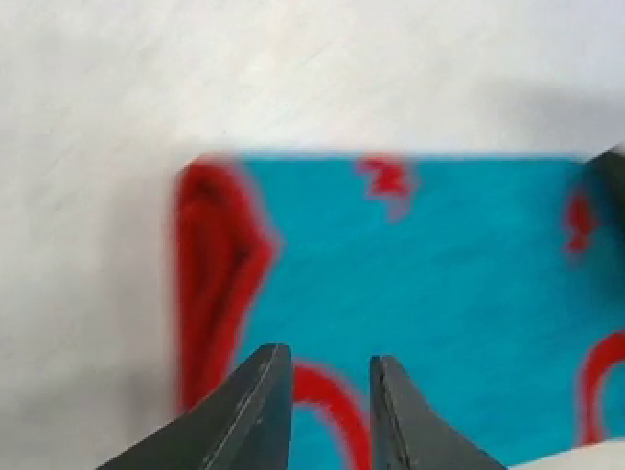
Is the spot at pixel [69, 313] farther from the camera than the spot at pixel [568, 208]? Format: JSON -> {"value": false}
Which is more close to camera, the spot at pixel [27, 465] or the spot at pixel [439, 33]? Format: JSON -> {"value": "spot at pixel [27, 465]"}
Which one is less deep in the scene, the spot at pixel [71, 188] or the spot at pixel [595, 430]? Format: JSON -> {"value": "spot at pixel [71, 188]"}
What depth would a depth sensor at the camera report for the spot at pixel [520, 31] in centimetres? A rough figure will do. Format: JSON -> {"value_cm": 36}
